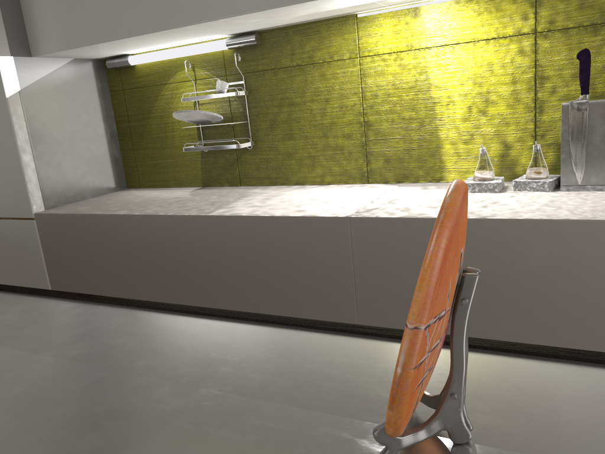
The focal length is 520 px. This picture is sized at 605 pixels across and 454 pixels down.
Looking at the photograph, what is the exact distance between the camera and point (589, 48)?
1399 mm

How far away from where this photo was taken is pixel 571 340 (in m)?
1.16

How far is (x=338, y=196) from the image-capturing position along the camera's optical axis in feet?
5.31

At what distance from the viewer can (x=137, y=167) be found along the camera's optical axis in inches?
88.2

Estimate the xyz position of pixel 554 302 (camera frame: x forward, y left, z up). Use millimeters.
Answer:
(1160, -558, -167)

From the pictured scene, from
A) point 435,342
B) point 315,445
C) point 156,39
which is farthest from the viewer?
point 156,39

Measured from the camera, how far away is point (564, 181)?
1.37 metres

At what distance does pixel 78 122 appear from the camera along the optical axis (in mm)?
2066

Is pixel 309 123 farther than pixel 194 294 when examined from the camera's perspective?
Yes

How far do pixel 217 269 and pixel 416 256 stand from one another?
613 millimetres

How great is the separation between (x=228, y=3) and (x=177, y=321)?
1108 millimetres

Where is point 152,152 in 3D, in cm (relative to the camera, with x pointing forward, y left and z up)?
(218, 62, 31)

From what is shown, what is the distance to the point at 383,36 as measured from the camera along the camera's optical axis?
164cm

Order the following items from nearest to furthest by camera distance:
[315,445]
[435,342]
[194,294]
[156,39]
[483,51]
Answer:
[435,342] < [315,445] < [483,51] < [194,294] < [156,39]

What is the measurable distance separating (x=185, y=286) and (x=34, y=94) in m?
0.93

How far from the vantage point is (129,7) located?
1.64 meters

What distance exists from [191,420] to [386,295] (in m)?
0.95

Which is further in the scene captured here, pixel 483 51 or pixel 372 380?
pixel 483 51

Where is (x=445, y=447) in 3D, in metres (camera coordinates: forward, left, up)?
(0.38, -0.10, -0.16)

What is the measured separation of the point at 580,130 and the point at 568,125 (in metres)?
0.03

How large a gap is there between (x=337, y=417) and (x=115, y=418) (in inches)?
7.7

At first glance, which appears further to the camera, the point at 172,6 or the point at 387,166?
the point at 387,166

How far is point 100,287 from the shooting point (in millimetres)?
1840
